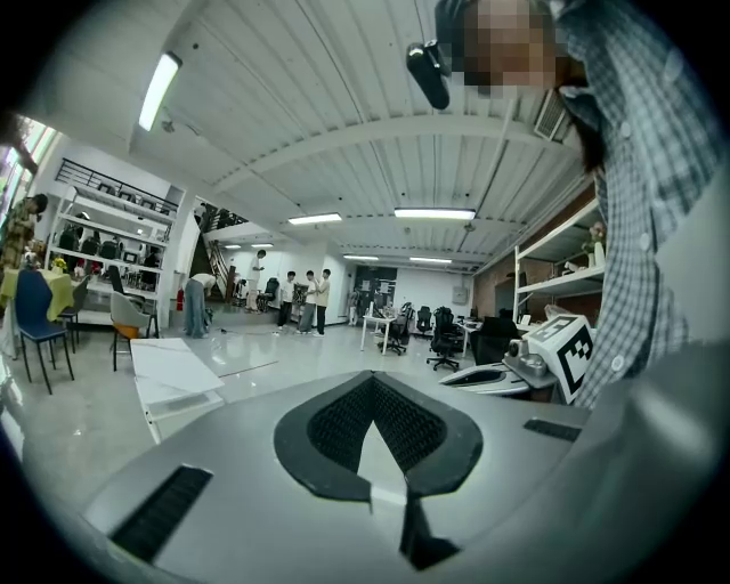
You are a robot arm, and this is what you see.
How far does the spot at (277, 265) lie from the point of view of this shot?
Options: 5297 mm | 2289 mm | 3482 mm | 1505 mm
5297 mm
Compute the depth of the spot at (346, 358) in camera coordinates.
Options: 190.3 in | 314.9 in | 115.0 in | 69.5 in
115.0 in
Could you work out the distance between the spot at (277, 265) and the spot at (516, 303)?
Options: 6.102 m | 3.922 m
6.102 m
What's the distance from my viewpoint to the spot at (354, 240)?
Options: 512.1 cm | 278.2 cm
512.1 cm
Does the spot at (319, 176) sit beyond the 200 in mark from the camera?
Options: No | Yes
No
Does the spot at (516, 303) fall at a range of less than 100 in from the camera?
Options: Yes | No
Yes
